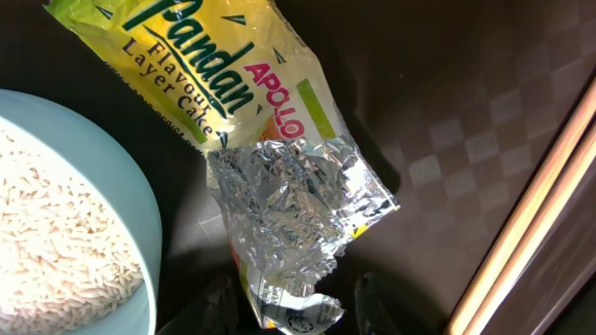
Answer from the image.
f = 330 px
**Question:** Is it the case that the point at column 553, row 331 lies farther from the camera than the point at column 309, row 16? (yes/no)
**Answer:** yes

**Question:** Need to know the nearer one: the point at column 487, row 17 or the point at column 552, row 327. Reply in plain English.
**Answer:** It looks like the point at column 487, row 17 is nearer.

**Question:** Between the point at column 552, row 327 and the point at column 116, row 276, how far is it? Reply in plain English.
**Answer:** It's about 20.4 centimeters.

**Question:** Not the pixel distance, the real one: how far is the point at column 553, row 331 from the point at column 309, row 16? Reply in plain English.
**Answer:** Just about 19.1 centimeters.

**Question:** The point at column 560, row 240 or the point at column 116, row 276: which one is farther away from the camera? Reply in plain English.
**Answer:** The point at column 560, row 240 is the farther one.

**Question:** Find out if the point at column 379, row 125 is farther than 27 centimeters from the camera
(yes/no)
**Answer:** no

